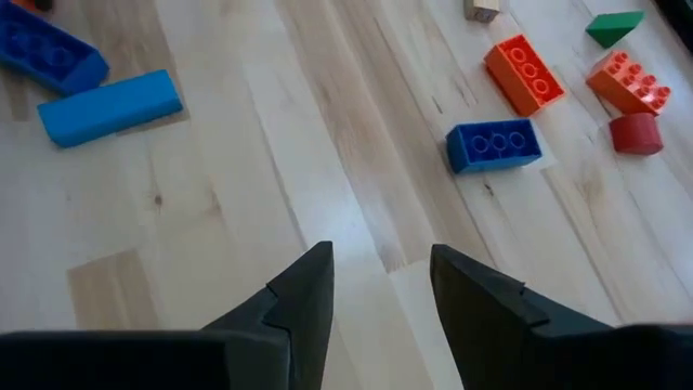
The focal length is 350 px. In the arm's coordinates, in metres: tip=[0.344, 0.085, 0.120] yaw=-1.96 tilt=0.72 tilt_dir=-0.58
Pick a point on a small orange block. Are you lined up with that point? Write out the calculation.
Small orange block: pixel (525, 80)
Going straight down, the gripper lands at: (336, 290)
Error right in the picture ~ 0.149 m
Error up in the picture ~ 0.167 m
Picture right, in the arm's axes = (cos(yaw), sin(yaw)) = (cos(-1.96), sin(-1.96)) = (-0.379, -0.925)
Picture up, in the arm's axes = (-sin(yaw), cos(yaw)) = (0.925, -0.379)
Move = error right * picture right + error up * picture up = 0.149 * (-0.379, -0.925) + 0.167 * (0.925, -0.379) = (0.098, -0.201) m
Goal = tip + move = (0.344, 0.085) + (0.098, -0.201) = (0.442, -0.116) m
Length of the move = sqrt(0.098**2 + (-0.201)**2) = 0.224 m
Lined up (within 0.02 m)? 0.224 >= 0.02, so no
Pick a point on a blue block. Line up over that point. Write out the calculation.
Blue block: pixel (109, 108)
Going straight down, the gripper lands at: (336, 290)
Error right in the picture ~ -0.146 m
Error up in the picture ~ 0.103 m
Picture right, in the arm's axes = (cos(yaw), sin(yaw)) = (cos(-1.96), sin(-1.96)) = (-0.379, -0.925)
Picture up, in the arm's axes = (-sin(yaw), cos(yaw)) = (0.925, -0.379)
Move = error right * picture right + error up * picture up = -0.146 * (-0.379, -0.925) + 0.103 * (0.925, -0.379) = (0.151, 0.096) m
Goal = tip + move = (0.344, 0.085) + (0.151, 0.096) = (0.495, 0.181) m
Length of the move = sqrt(0.151**2 + 0.096**2) = 0.179 m
Lined up before the move (within 0.02 m)? 0.179 >= 0.02, so no
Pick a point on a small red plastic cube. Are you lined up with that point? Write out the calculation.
Small red plastic cube: pixel (636, 137)
Going straight down, the gripper lands at: (336, 290)
Error right in the picture ~ 0.252 m
Error up in the picture ~ 0.131 m
Picture right, in the arm's axes = (cos(yaw), sin(yaw)) = (cos(-1.96), sin(-1.96)) = (-0.379, -0.925)
Picture up, in the arm's axes = (-sin(yaw), cos(yaw)) = (0.925, -0.379)
Move = error right * picture right + error up * picture up = 0.252 * (-0.379, -0.925) + 0.131 * (0.925, -0.379) = (0.026, -0.283) m
Goal = tip + move = (0.344, 0.085) + (0.026, -0.283) = (0.370, -0.198) m
Length of the move = sqrt(0.026**2 + (-0.283)**2) = 0.284 m
Lined up (within 0.02 m)? 0.284 >= 0.02, so no
